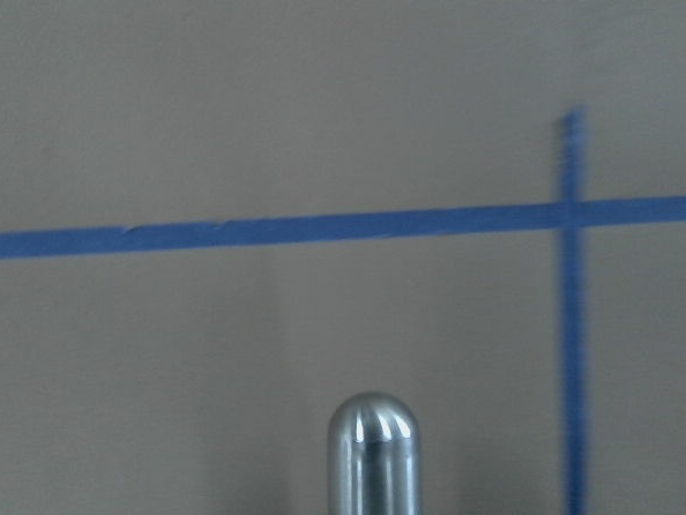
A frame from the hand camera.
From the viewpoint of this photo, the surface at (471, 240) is 8 in away.
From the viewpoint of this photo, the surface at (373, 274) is 8 in away.
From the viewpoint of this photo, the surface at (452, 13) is 8 in away.
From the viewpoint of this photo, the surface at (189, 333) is 8 in away.
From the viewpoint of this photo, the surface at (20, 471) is 8 in away.
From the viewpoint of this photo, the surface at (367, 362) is 8 in away.
